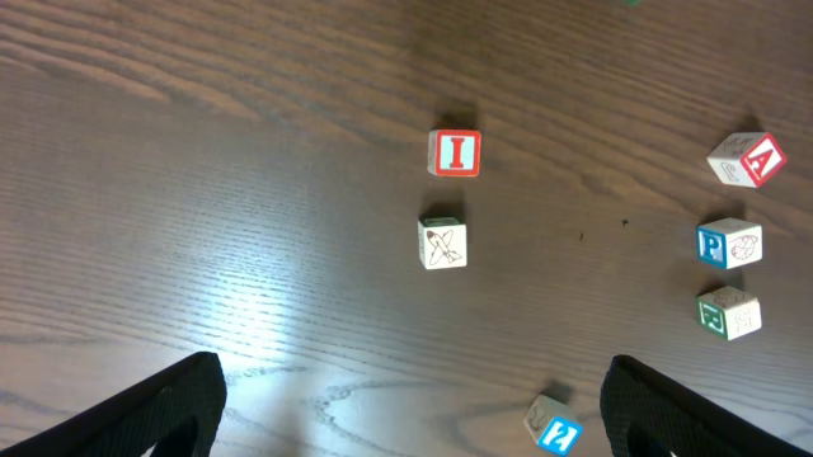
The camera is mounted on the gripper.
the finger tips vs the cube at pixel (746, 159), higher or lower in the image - Lower.
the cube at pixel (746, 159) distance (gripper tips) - 33.3cm.
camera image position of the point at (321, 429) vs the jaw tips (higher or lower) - Lower.
